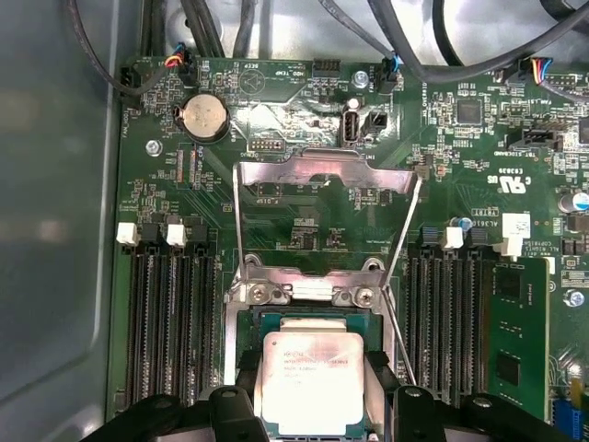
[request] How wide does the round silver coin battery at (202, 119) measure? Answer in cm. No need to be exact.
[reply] 2 centimetres
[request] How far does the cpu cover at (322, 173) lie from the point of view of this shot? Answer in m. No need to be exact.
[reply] 0.17 metres
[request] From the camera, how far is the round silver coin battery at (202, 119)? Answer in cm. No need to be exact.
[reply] 16 centimetres
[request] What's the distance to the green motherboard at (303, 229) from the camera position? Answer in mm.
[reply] 166 millimetres
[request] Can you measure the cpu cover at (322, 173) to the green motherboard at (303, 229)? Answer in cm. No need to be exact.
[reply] 3 centimetres
